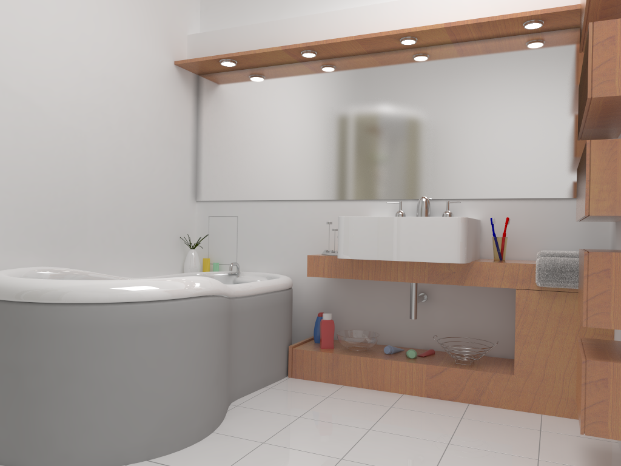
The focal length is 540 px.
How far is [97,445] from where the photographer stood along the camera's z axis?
6.16 ft

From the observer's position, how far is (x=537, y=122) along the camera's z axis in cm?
288

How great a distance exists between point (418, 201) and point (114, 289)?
1.78 m

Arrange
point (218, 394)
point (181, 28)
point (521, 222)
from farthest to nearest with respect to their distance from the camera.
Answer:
point (181, 28) > point (521, 222) > point (218, 394)

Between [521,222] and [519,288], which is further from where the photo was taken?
[521,222]

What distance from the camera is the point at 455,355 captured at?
2.78 meters

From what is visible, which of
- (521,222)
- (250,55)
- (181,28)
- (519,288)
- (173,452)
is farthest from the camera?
(181,28)

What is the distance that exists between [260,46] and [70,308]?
2.20 m

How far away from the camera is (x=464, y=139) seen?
9.94 ft

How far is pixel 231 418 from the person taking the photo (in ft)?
7.88

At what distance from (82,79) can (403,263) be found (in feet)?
6.45

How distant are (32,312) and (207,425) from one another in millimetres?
815

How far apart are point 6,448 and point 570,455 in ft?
6.81

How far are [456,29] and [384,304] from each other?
5.22 ft

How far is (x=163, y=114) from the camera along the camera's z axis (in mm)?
3463

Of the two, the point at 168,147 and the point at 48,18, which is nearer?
the point at 48,18

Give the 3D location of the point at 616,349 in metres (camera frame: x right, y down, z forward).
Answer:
(1.08, 0.41, 1.90)

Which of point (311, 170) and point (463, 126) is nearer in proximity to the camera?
point (463, 126)

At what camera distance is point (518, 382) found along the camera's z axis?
258 cm

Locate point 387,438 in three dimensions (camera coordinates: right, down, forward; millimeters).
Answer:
(314, 843, 2202)

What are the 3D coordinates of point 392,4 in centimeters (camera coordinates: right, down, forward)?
(47, -131, 307)

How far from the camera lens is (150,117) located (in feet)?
11.0

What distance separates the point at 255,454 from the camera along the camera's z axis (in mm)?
2030
